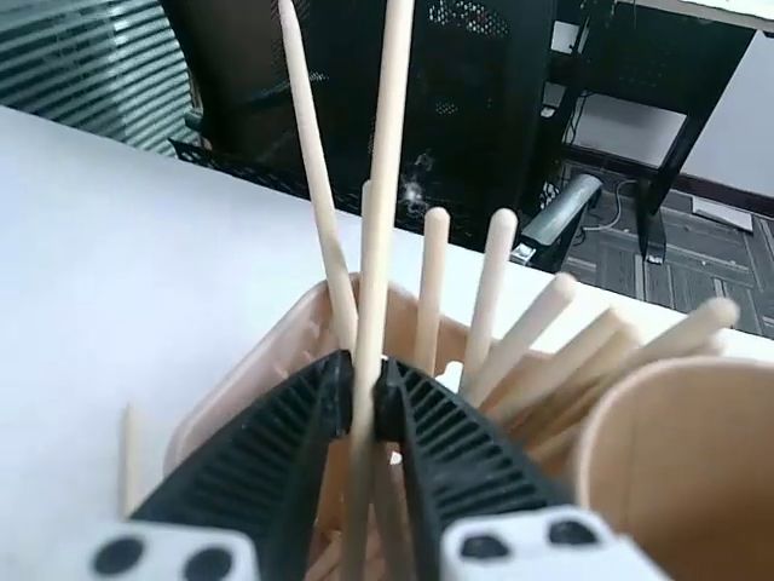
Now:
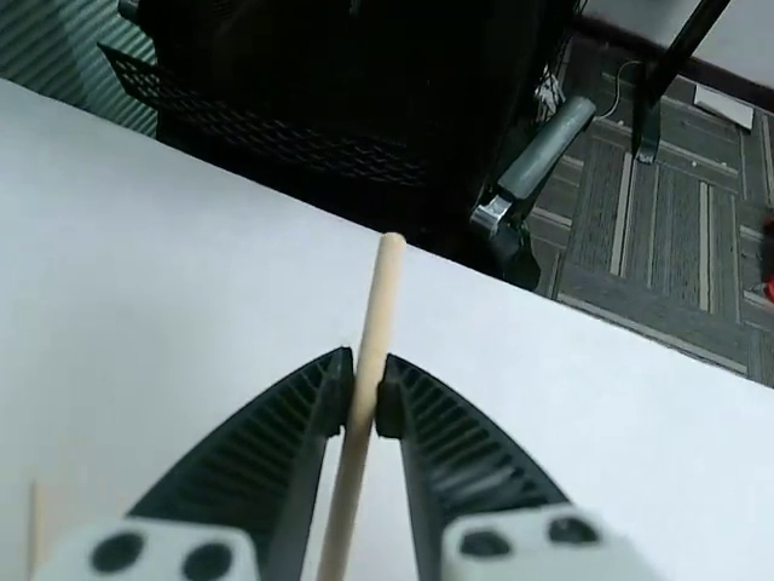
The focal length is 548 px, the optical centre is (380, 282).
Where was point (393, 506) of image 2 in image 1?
hidden
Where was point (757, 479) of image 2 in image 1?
out of view
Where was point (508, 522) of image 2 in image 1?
on the gripper
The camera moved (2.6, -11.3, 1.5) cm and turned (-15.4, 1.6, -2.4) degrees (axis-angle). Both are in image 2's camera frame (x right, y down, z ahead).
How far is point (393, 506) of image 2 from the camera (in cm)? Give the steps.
Same point in image 1: hidden, so can't triangulate
Depth by eye ≈ 30.7 cm
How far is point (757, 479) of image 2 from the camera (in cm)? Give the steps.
Same point in image 1: out of view, so can't triangulate
Depth by eye ≈ 33.5 cm
